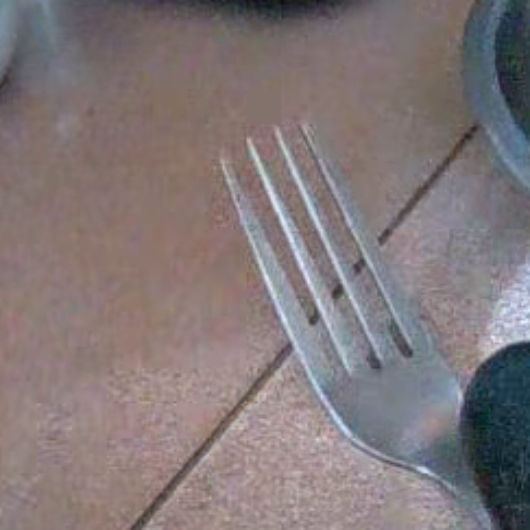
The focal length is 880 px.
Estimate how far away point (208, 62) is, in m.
0.227
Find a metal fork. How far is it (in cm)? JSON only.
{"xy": [387, 387], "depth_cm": 15.3}
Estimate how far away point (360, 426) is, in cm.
14.9
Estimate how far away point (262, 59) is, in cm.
22.3
